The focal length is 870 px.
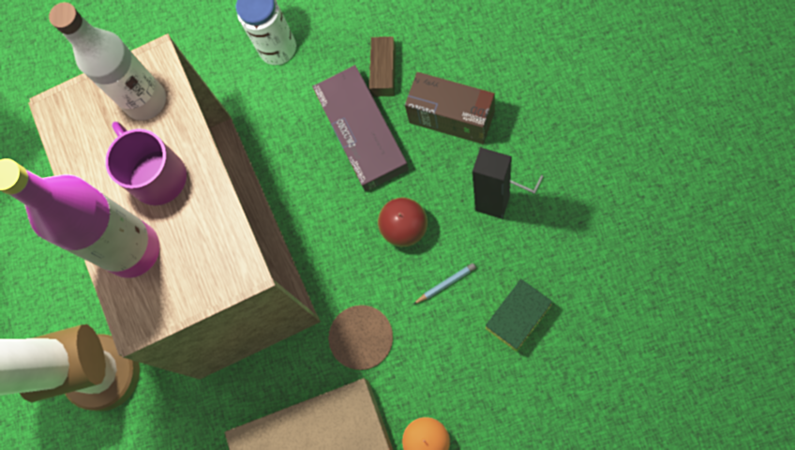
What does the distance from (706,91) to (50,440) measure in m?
1.178

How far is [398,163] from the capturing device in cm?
137.7

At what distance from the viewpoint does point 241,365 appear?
4.446 ft

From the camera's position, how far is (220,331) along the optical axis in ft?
3.811

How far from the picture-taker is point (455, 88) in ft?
4.449

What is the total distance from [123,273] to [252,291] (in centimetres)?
16.2

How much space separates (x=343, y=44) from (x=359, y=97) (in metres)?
0.125

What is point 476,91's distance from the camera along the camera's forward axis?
1351 mm

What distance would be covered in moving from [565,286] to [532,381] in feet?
0.505

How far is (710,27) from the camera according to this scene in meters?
1.419

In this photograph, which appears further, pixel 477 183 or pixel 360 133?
pixel 360 133

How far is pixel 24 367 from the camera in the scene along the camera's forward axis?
1.065 metres

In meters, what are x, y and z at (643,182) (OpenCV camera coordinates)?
(0.387, -0.067, 1.363)

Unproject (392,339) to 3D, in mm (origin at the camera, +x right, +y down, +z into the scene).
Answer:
(-8, 177, 1336)

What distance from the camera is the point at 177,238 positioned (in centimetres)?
111.0

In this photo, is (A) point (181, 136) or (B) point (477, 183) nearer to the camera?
(A) point (181, 136)

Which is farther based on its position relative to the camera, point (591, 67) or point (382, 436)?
point (591, 67)
